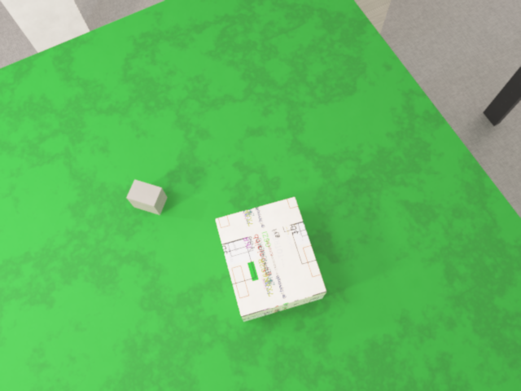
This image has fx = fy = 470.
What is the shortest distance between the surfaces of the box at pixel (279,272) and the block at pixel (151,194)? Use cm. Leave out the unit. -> 14.3
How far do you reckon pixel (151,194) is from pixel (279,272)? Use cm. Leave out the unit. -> 33.1
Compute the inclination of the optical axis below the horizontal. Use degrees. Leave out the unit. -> 69
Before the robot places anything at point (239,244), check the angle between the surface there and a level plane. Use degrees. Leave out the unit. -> 0
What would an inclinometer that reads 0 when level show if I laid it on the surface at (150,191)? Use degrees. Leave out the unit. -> 0
